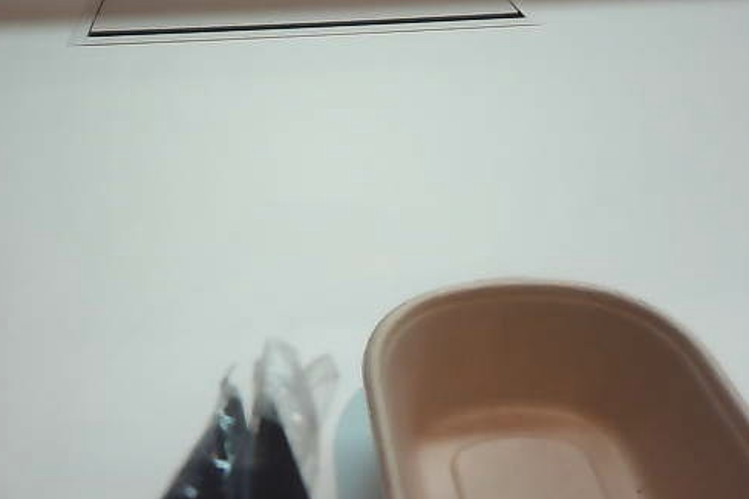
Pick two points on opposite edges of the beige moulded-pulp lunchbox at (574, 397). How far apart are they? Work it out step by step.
Real size ≈ 11.4 cm
Edge pixels: (368, 397), (737, 397)
Size in pixels = 737 - 368 = 369 px
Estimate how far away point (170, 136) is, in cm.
44.6
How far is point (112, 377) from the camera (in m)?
0.28
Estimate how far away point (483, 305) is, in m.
0.26
